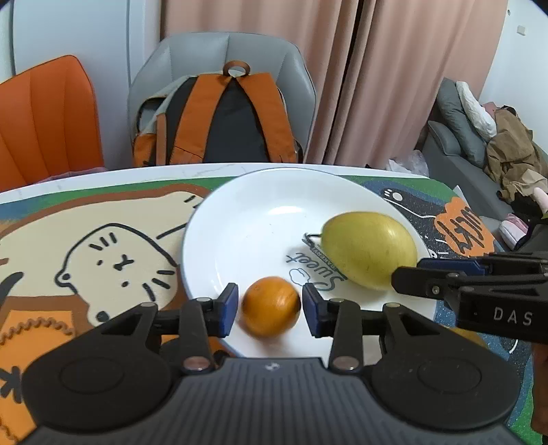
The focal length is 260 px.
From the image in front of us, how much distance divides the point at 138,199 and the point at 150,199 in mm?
15

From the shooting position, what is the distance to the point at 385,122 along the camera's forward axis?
5.043 feet

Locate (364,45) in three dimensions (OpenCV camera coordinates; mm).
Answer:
(531, -1028, 1094)

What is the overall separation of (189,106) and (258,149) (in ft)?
0.588

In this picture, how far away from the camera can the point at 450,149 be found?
147.6 centimetres

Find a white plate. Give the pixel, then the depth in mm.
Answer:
[260,205], 243 mm

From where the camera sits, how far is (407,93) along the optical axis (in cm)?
138.4

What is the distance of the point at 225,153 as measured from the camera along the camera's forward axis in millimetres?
498

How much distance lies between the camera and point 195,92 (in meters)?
0.499

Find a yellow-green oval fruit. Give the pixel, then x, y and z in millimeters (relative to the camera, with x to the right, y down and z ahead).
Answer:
(368, 250), at (70, 16, 172)

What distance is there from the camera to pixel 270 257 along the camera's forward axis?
0.720 feet

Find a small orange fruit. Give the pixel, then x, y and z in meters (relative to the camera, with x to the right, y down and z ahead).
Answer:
(271, 306), at (0.000, 0.044, 0.138)

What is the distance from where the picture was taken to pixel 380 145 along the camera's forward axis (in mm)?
1693

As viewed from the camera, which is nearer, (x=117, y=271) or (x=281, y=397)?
(x=281, y=397)

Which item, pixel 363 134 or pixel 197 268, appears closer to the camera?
pixel 197 268

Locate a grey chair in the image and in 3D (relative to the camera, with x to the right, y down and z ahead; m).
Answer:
(223, 51), at (-0.131, -0.480, 0.566)

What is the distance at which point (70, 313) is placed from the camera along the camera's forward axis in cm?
15.4

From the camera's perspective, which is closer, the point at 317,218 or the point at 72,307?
the point at 72,307

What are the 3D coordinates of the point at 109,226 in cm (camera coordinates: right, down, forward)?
(-16.8, -0.1, 22.6)

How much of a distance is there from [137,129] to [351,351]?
0.619m

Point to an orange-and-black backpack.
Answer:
(223, 120)

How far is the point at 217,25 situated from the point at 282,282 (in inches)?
52.39

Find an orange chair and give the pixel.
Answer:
[45, 120]
